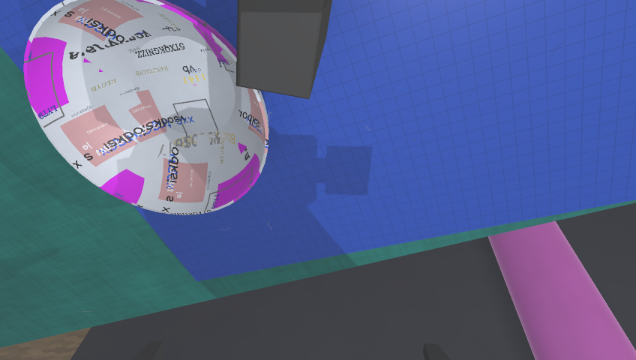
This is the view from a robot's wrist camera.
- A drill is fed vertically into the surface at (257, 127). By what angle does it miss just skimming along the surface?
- ~32 deg
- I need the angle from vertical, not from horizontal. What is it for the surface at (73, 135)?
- ~20 deg
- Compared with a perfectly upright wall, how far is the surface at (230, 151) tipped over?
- ~39 deg
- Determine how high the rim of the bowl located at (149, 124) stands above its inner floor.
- ~4.6 cm
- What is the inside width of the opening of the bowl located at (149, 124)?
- ~12.0 cm
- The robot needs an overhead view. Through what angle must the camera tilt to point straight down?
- ~37 deg
